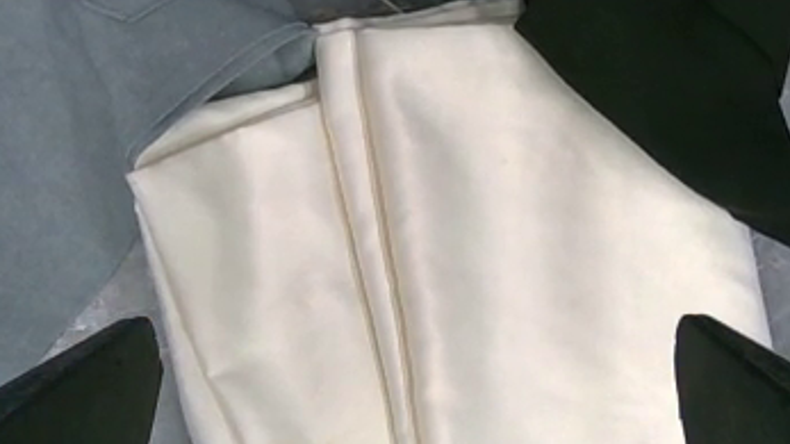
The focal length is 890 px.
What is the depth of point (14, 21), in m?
0.301
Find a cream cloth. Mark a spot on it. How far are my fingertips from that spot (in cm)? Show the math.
Where the fingertips would meet: pixel (411, 334), depth ≈ 14.9 cm
Cream cloth: pixel (429, 278), depth ≈ 32.1 cm
Forward = object depth − fingertip depth = 32.1 − 14.9 = 17.2 cm
Right of the fingertips ≈ 0.3 cm
Down from the fingertips ≈ 0.2 cm
Straight-line distance = √(forward² + right² + down²) = √(17.2² + 0.3² + 0.2²) = 17.2 cm
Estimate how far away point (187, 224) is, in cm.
29.7
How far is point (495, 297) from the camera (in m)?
0.326
